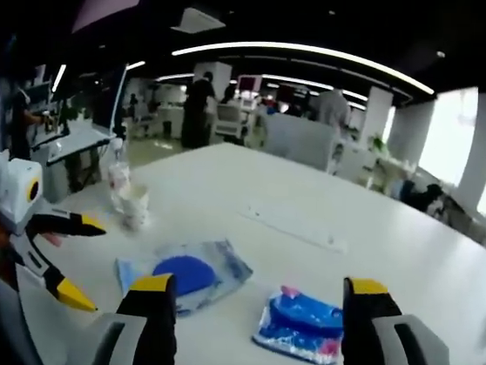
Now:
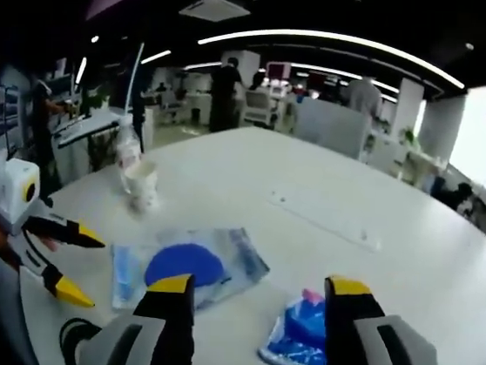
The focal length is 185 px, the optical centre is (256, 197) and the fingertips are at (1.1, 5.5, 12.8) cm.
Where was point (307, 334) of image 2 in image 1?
[290, 320]
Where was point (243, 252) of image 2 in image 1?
[229, 259]
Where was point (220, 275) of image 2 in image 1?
[213, 280]
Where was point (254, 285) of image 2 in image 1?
[241, 286]
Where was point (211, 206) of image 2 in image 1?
[196, 222]
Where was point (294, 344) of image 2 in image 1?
[281, 329]
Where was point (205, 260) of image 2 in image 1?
[198, 269]
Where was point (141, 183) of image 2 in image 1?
[135, 204]
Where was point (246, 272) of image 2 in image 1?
[234, 275]
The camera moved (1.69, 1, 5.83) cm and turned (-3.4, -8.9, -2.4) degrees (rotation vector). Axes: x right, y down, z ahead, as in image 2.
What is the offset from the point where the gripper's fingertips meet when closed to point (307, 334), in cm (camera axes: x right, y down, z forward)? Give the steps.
In image 1: (290, 320)
Lens distortion: too large to triangulate
Estimated depth ≈ 15.1 cm
Right of the camera ≈ 5.5 cm
Down from the camera ≈ 14.6 cm
Offset = (right, down, depth) - fingertips = (5.5, 14.6, 15.1) - (1.1, 5.5, 12.8) = (4.4, 9.1, 2.3) cm
Between the fingers? no
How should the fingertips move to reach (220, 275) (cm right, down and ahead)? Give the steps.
In image 1: (213, 280)
Lens distortion: too large to triangulate
Estimated depth ≈ 22.6 cm
Right of the camera ≈ -4.7 cm
Down from the camera ≈ 10.3 cm
Offset = (right, down, depth) - fingertips = (-4.7, 10.3, 22.6) - (1.1, 5.5, 12.8) = (-5.8, 4.8, 9.8) cm
Between the fingers? no
